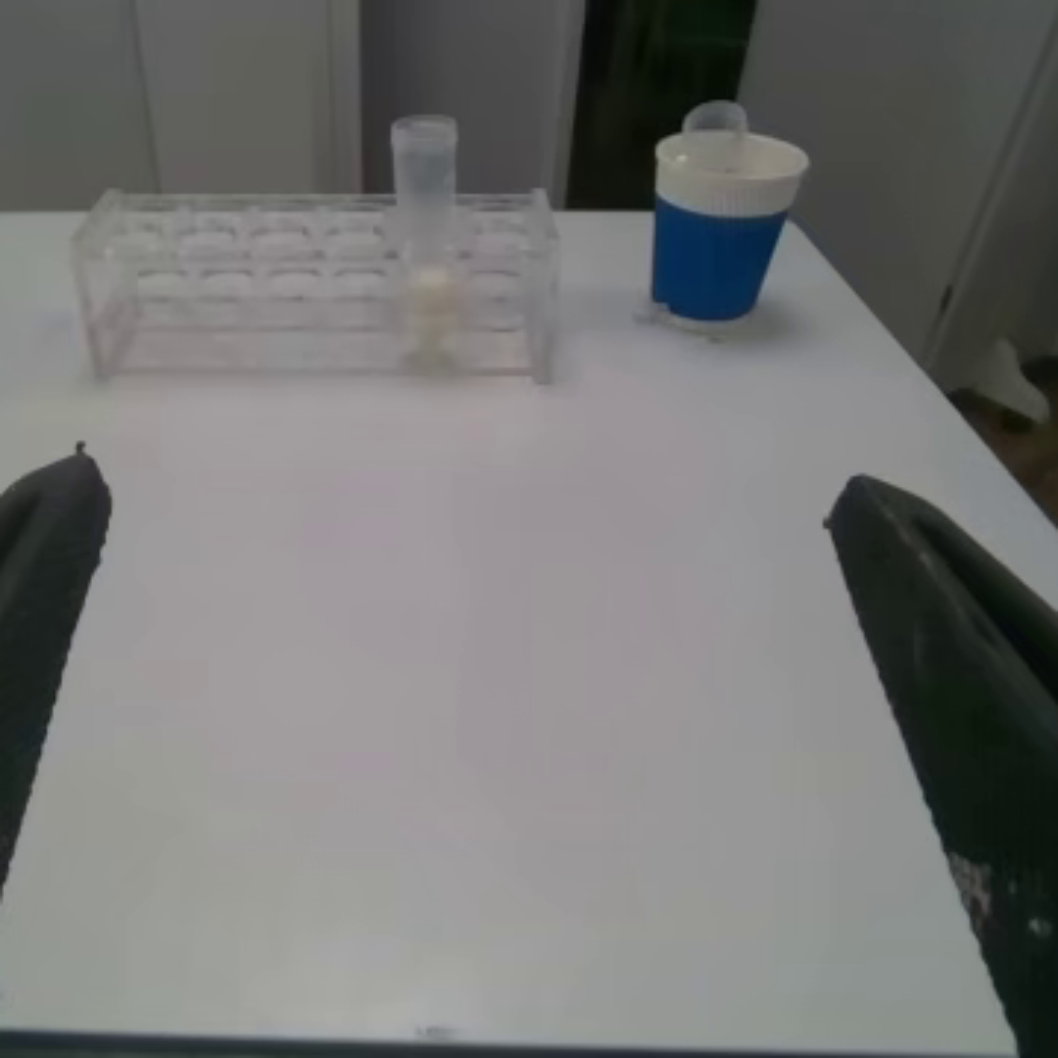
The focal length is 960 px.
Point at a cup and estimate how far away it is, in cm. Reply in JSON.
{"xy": [733, 171], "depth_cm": 50.0}
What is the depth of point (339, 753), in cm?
31.0
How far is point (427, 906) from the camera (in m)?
0.270
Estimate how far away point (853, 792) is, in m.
0.296
